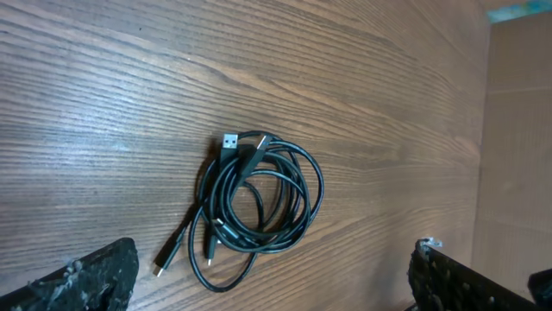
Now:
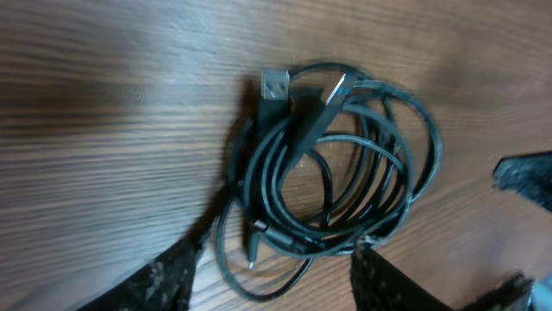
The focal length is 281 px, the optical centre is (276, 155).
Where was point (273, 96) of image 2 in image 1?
[228, 146]
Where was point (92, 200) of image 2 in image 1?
[112, 205]
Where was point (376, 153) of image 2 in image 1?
[290, 186]
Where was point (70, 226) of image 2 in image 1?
[95, 222]
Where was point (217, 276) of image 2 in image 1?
[185, 272]
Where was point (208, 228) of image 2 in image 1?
[182, 233]
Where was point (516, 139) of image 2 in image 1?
[387, 189]
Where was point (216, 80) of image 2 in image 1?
[195, 137]
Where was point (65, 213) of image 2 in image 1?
[94, 212]
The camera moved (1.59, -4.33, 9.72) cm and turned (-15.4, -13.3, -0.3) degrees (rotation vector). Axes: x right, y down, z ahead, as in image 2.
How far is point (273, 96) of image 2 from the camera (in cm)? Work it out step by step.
Match in image 1: (228, 146)
Lens distortion: small
Corrected for the turn = (228, 146) rotated by (15.4, 13.3, 0.3) degrees = (294, 68)
Shift in y = 68 − 96 = -28 px
Pixels from centre = 68 − 155 = -87 px
Depth = (focal length × move down − pixels from centre × move ahead) ÷ shift = (281 × (-4.33) − (-87) × 9.72) ÷ (-28) = (-1216.73 − (-845.64)) ÷ (-28) = -371.09 ÷ (-28) = 13.3 cm
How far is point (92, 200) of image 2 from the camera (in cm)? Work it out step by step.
Match in image 1: (112, 205)
Lens distortion: small
Corrected for the turn = (112, 205) rotated by (15.4, 13.3, 0.3) degrees = (192, 127)
Shift in x = 192 − 92 = 100 px
Pixels from centre = 192 − 276 = -84 px
Depth = (focal length × move right − pixels from centre × move ahead) ÷ shift = (281 × 1.59 − (-84) × 9.72) ÷ 100 = (446.79 − (-816.48)) ÷ 100 = 1263.27 ÷ 100 = 12.6 cm
